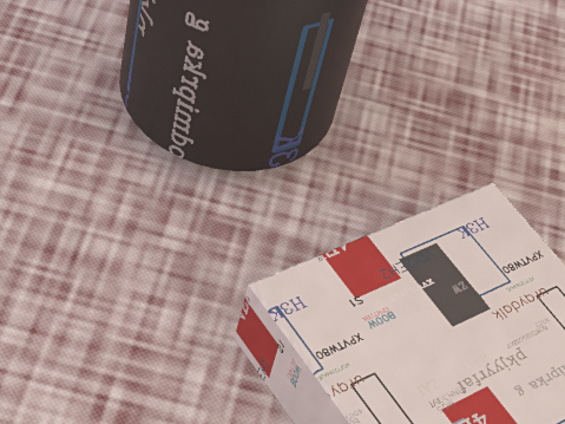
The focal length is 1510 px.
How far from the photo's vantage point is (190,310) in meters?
0.396

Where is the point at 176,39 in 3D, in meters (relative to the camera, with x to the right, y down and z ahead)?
(-0.028, -0.045, 0.392)

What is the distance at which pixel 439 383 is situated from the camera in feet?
1.195

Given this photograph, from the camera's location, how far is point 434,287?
1.257 feet

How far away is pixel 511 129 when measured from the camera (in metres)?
0.461

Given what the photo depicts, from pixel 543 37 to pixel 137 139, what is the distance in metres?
0.146

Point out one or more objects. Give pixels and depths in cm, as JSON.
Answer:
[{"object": "box", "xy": [444, 360], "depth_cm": 36.9}]

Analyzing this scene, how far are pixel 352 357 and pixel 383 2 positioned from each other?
162 millimetres

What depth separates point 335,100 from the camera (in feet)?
1.397

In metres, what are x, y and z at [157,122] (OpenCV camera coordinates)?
(-0.035, -0.025, 0.417)

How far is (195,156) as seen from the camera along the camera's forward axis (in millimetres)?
419

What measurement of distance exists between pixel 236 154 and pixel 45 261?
60 millimetres

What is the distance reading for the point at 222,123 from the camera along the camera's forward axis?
40.7 centimetres

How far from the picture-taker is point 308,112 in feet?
1.357
